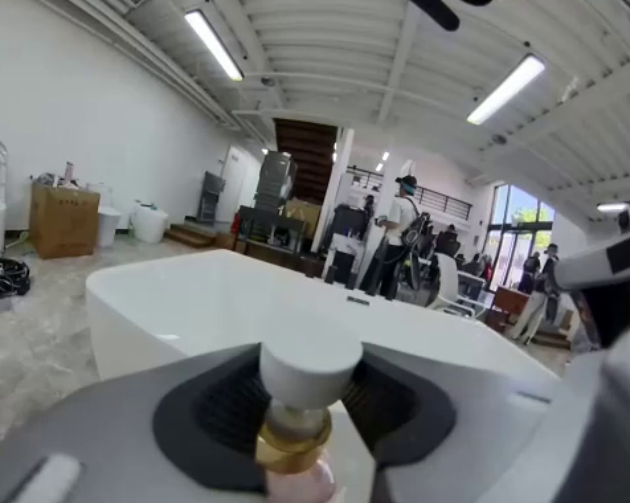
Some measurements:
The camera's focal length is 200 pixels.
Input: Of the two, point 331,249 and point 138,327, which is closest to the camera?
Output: Point 138,327
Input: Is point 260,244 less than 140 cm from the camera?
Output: No
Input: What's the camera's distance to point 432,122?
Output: 255 cm
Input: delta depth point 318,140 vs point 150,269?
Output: 322 cm
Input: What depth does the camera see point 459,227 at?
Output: 725 cm
